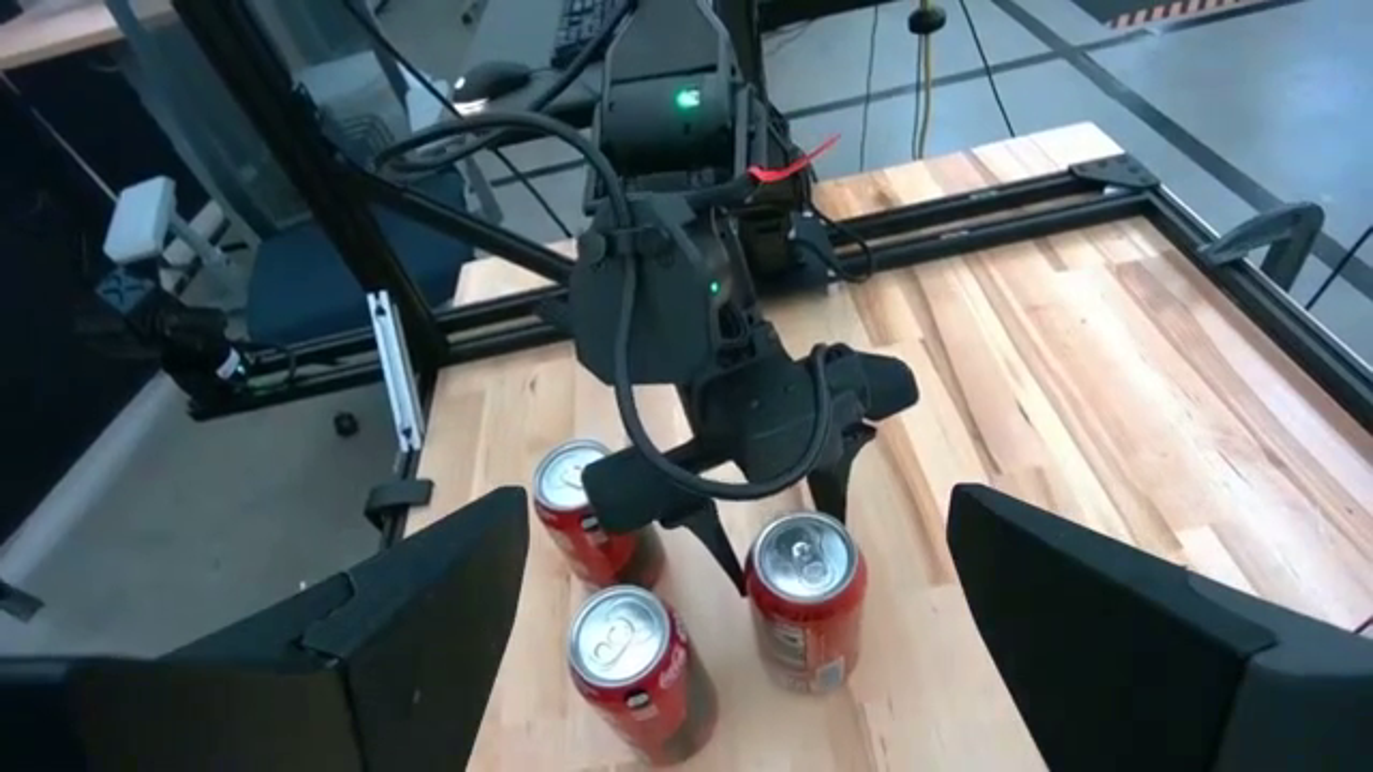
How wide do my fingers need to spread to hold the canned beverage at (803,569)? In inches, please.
roughly 2.0 inches
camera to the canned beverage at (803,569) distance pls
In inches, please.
roughly 12.7 inches
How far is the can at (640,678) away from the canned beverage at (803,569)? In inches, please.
roughly 3.9 inches
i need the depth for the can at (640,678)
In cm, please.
roughly 34.2 centimetres
